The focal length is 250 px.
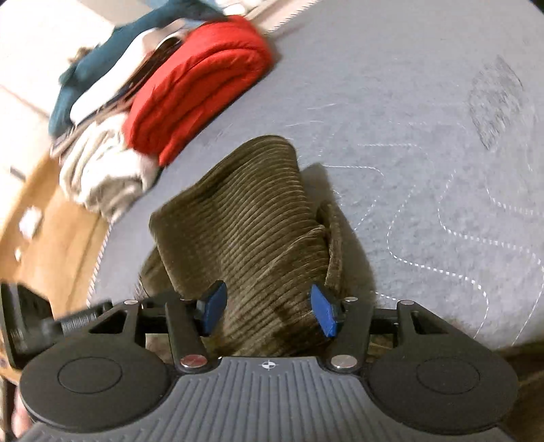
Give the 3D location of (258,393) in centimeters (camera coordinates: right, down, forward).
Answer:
(-0.3, 3.6, 4.7)

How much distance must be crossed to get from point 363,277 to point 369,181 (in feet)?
0.349

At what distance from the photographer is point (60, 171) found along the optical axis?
955 millimetres

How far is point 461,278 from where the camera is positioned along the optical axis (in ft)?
0.500

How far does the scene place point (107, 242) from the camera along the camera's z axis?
3.608 ft

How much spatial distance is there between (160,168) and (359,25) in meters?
0.841

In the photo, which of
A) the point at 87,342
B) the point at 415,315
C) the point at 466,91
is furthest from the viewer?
the point at 466,91

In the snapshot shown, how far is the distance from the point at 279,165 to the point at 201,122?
0.652 meters

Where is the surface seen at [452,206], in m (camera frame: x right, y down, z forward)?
(0.158, -0.019, 0.180)

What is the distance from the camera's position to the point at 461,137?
7.56 inches

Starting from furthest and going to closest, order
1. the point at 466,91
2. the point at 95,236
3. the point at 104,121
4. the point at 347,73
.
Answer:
the point at 95,236 > the point at 104,121 > the point at 347,73 > the point at 466,91

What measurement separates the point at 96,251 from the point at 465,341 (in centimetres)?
135.7

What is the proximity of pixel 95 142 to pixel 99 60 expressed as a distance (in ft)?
1.167

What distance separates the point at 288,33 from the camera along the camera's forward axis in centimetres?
74.9

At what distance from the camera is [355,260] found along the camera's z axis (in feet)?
0.752

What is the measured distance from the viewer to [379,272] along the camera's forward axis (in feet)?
0.679

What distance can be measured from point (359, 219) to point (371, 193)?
0.031 metres

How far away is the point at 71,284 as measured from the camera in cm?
89.8

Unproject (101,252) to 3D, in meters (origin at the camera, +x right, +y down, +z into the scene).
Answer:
(-0.843, 0.118, 1.069)

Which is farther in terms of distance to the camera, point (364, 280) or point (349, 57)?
point (349, 57)

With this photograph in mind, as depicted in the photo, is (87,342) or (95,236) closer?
(87,342)

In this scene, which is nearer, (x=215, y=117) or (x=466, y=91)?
(x=466, y=91)

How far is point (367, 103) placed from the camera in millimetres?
310
